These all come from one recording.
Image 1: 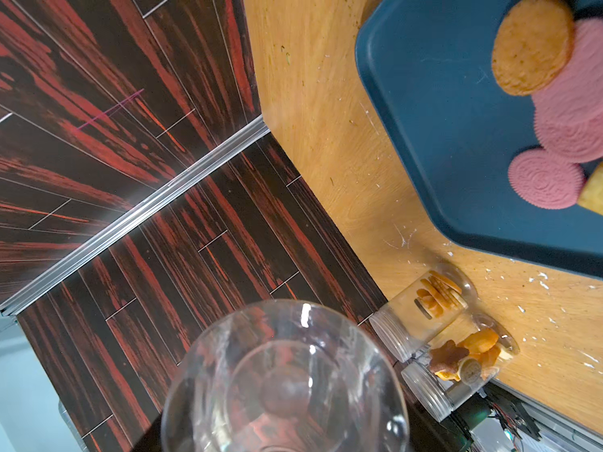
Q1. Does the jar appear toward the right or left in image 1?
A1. Right

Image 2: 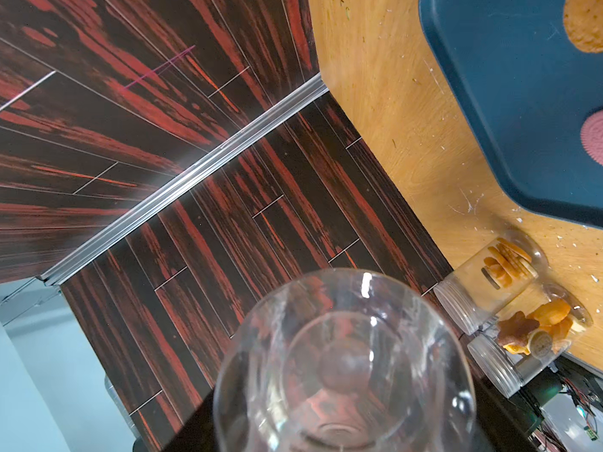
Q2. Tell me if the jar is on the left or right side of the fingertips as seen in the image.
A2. Right

